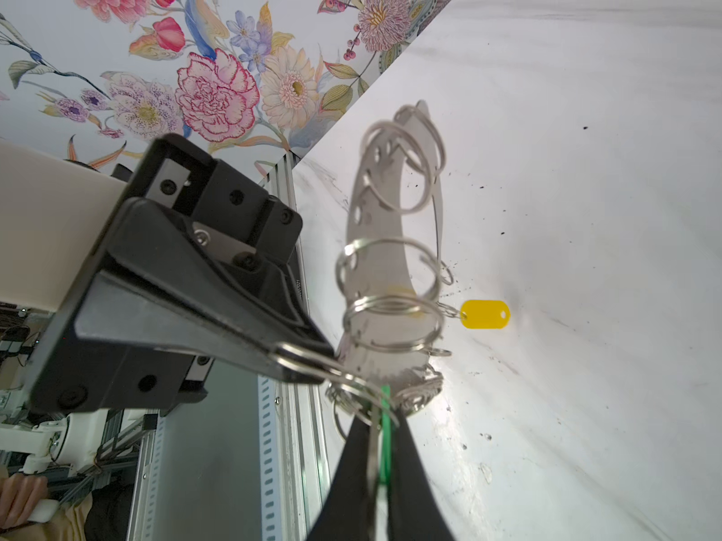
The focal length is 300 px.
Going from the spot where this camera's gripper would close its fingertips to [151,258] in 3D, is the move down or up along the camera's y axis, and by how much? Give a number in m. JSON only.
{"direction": "up", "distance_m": 0.050}

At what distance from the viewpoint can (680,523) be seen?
0.174 m

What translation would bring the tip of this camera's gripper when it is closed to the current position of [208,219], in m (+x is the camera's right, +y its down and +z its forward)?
(-0.071, -0.067, 0.040)

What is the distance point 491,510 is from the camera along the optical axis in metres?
0.239

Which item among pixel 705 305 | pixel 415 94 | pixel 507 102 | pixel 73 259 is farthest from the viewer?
pixel 415 94

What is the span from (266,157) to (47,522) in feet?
3.132

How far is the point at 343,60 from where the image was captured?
0.519 m

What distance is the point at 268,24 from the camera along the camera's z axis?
0.460 meters

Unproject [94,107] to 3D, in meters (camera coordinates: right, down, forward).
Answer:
(-0.436, -0.252, 0.509)

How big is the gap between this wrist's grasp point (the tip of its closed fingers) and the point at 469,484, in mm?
216

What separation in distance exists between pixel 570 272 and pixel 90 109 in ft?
2.352

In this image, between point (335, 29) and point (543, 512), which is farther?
point (335, 29)

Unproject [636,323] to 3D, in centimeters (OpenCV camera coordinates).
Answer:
(19.6, 3.5, 20.7)

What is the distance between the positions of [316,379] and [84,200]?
4.26 inches

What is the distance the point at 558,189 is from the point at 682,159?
8.1cm

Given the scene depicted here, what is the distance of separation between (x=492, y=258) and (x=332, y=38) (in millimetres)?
440

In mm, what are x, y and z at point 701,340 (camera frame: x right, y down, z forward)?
(218, 42, 184)

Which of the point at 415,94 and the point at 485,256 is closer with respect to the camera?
the point at 485,256

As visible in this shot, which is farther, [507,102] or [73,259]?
[507,102]

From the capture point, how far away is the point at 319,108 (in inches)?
22.79

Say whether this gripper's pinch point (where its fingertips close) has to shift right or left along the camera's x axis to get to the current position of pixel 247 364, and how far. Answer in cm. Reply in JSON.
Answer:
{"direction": "left", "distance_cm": 3.3}

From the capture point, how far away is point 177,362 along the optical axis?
136mm

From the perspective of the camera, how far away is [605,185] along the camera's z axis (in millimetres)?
239

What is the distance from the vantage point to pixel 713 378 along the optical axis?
0.177 meters

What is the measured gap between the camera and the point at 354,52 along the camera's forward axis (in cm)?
51.1

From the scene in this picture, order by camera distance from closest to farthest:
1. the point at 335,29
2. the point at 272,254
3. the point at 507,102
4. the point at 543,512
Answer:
the point at 272,254
the point at 543,512
the point at 507,102
the point at 335,29

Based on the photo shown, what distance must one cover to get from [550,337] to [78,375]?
0.282 m
